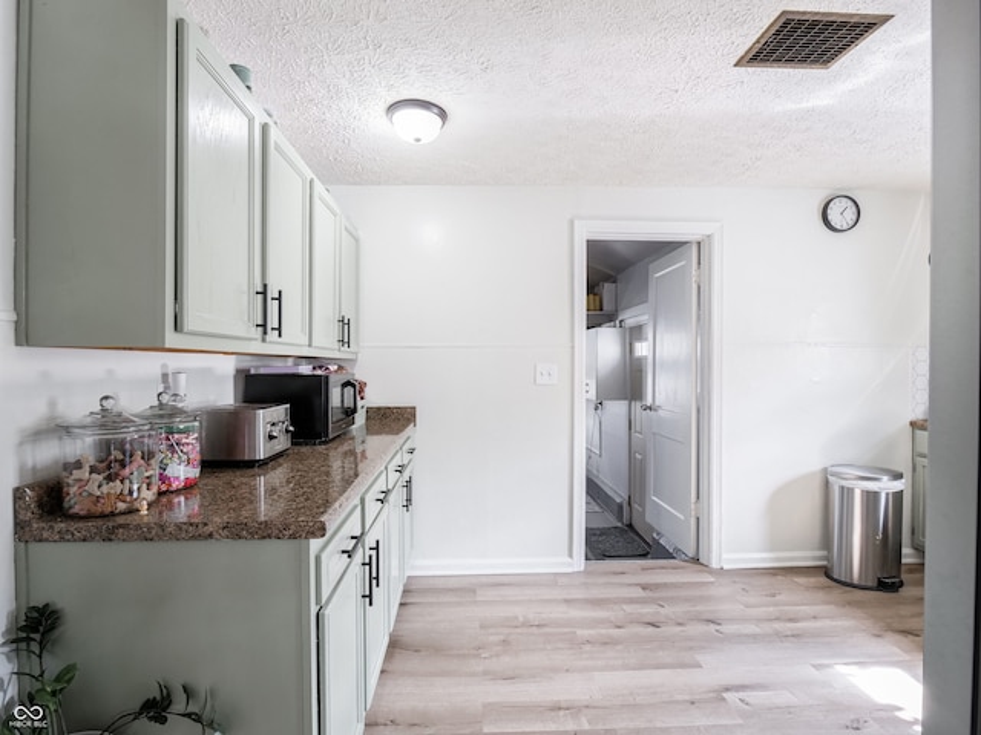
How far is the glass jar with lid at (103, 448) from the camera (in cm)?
114.4
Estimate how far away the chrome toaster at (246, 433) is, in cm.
162.9
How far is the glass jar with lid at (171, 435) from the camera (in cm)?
136.3
